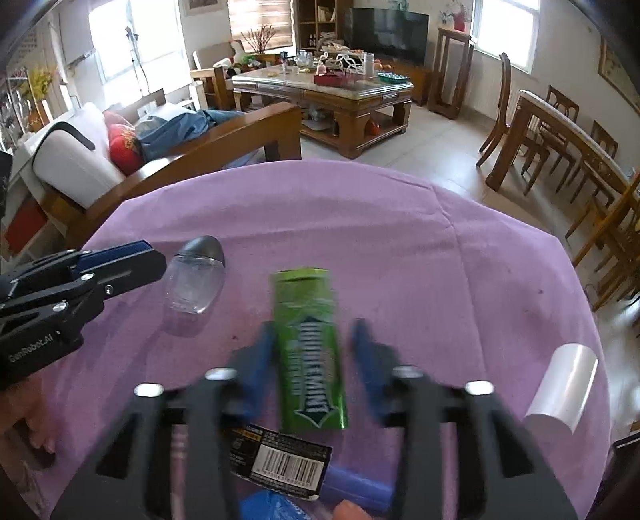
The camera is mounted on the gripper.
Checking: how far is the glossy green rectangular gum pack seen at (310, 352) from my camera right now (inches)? around 3.9 inches
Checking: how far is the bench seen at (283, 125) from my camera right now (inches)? around 30.3 inches
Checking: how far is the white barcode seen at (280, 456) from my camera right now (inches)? around 3.2 inches
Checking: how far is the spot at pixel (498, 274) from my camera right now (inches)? around 6.0 inches
